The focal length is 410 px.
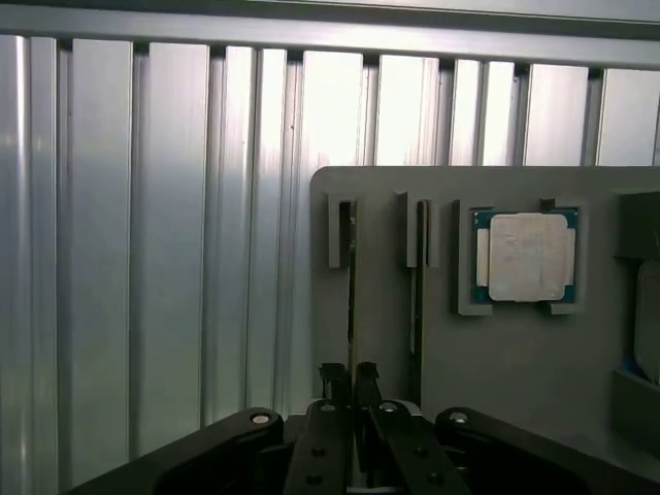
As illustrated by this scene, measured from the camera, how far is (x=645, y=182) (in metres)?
0.210

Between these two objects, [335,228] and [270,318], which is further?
[270,318]

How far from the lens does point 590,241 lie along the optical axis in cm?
21.0

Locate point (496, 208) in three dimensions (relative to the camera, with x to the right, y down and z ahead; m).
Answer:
(0.086, -0.022, 0.207)

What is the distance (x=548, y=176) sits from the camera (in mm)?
209

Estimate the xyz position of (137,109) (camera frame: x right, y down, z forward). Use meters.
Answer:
(-0.100, -0.075, 0.212)

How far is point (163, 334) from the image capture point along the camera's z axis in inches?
8.58

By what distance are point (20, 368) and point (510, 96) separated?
0.991 ft

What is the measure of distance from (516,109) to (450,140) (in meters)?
0.039

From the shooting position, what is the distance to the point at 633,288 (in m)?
0.211

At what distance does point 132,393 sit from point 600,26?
0.317m

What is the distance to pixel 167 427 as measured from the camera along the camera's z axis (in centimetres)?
22.1

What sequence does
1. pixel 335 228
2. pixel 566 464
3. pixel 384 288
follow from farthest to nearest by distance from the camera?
pixel 384 288, pixel 335 228, pixel 566 464

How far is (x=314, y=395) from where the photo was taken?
220 millimetres

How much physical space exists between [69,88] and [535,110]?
246mm

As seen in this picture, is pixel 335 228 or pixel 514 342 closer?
pixel 335 228

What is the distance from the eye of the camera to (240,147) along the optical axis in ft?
0.699
